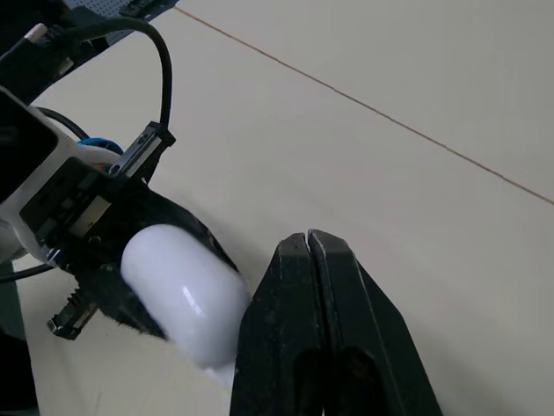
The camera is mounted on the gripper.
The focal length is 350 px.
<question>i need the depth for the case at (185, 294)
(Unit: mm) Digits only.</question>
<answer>94</answer>
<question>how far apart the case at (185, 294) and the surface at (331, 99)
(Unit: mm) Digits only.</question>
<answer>320</answer>
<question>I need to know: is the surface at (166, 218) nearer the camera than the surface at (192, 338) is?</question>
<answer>No</answer>
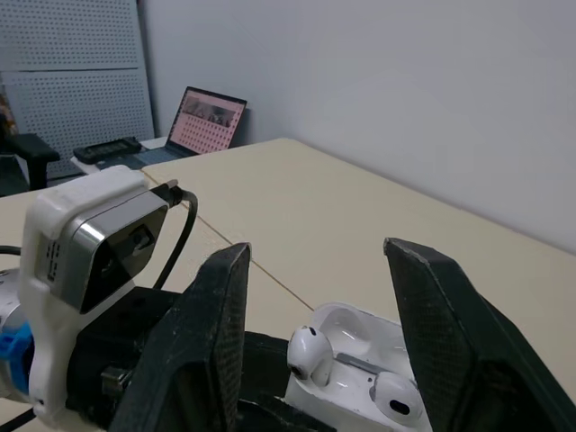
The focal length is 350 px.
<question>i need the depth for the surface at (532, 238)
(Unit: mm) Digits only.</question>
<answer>585</answer>
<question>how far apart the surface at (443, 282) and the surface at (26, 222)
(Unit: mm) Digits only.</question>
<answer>123</answer>
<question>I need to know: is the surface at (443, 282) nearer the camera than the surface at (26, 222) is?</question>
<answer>Yes</answer>
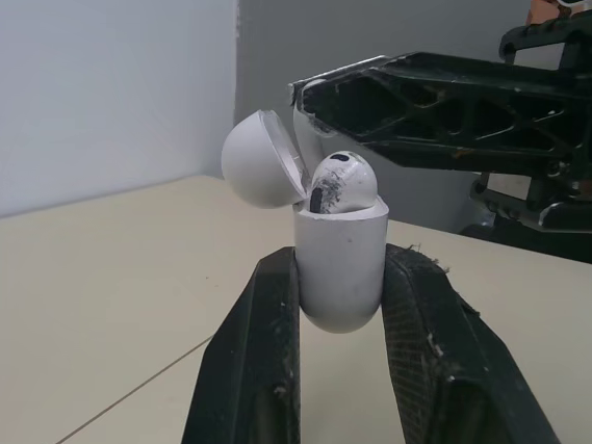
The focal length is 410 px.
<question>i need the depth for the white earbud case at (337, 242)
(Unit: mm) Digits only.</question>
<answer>79</answer>
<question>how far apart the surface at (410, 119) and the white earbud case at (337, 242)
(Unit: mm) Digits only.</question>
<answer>35</answer>
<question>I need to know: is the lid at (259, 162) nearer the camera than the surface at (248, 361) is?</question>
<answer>No</answer>
